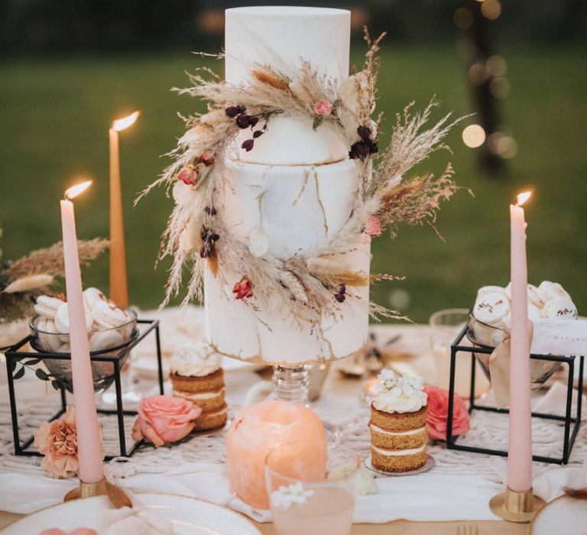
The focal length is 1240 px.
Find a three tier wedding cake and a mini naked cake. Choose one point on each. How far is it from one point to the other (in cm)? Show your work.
Three tier wedding cake: pixel (290, 187), depth ≈ 137.2 cm
Mini naked cake: pixel (398, 423), depth ≈ 137.7 cm
Gap across the image ≈ 28.7 cm
Depth gap = 137.7 - 137.2 = 0.5 cm
Straight-line distance = √(gap across the image² + depth gap²) = √(28.7² + 0.5²) = 28.7 cm
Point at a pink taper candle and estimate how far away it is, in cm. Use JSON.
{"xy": [79, 349], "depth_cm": 128.8}
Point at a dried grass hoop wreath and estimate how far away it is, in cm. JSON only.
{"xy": [369, 203], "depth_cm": 137.5}
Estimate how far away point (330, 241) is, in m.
1.382
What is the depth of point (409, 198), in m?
1.394
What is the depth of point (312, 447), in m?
1.300
